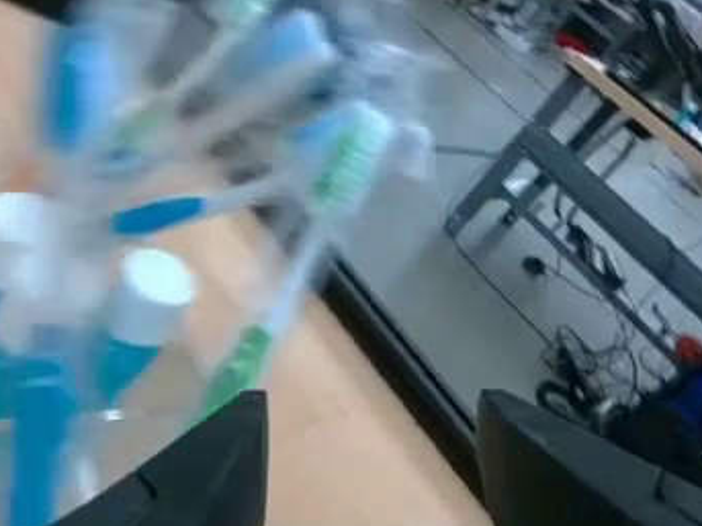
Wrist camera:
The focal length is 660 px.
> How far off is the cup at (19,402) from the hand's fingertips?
about 8.5 centimetres
